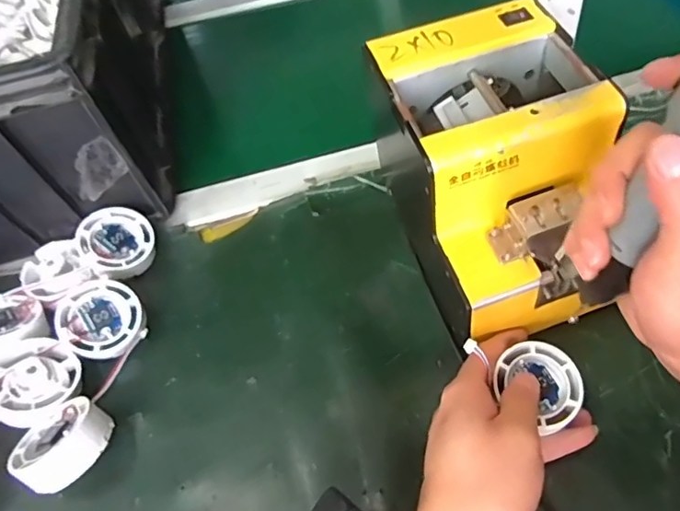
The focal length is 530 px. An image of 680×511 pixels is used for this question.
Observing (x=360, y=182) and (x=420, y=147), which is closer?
(x=420, y=147)

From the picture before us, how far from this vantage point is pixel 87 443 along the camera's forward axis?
356 millimetres

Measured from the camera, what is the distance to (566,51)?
32.6 centimetres

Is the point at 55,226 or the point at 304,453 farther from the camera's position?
the point at 55,226

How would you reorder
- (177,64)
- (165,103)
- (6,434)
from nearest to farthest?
(6,434)
(165,103)
(177,64)

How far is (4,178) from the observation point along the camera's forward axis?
440 mm

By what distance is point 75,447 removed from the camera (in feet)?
1.163

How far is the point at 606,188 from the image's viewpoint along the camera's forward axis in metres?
0.220

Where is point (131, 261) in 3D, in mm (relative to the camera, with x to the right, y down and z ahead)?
(-164, 4, 453)

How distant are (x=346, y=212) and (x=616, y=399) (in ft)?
0.845

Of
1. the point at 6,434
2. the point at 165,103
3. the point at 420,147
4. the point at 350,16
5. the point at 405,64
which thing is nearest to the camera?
the point at 420,147

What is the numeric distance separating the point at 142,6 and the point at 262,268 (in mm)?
387

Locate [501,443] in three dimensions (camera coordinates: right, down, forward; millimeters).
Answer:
(80, 93, 259)

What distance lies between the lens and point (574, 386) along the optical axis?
0.313m

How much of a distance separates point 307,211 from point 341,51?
0.775 m

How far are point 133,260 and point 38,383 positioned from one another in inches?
4.30

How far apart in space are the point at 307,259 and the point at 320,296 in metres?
0.040

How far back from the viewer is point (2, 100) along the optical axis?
14.83 inches

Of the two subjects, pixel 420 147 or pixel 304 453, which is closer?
pixel 420 147

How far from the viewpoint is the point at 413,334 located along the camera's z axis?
38.8cm

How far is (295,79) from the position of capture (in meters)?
1.151

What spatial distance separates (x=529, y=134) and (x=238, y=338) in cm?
26.1

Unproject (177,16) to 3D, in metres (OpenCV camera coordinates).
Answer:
(-0.202, -0.304, 0.704)
